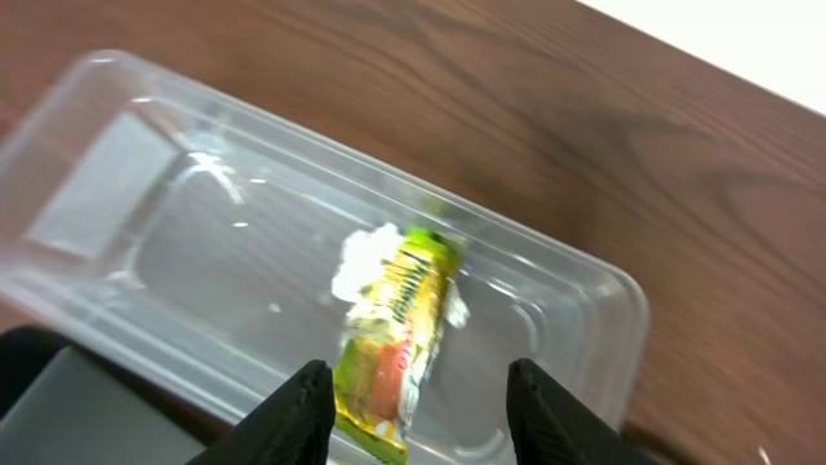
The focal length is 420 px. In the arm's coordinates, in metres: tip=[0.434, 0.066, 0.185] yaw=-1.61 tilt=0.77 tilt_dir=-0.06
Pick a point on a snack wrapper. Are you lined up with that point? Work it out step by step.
Snack wrapper: pixel (396, 269)
Going straight down, the gripper lands at: (407, 375)
Error right in the image ≈ -0.007 m
Error up in the image ≈ 0.058 m
Image right, in the arm's axes = (cos(yaw), sin(yaw)) = (cos(-1.61), sin(-1.61)) = (-0.039, -0.999)
Image up, in the arm's axes = (-sin(yaw), cos(yaw)) = (0.999, -0.039)
Move = error right × image right + error up × image up = -0.007 × (-0.039, -0.999) + 0.058 × (0.999, -0.039) = (0.058, 0.005) m
Goal = tip + move = (0.434, 0.066) + (0.058, 0.005) = (0.492, 0.071) m
Length of the move = √(0.058² + 0.005²) = 0.058 m
Lined up (within 0.02 m)? 0.058 ≥ 0.02, so no
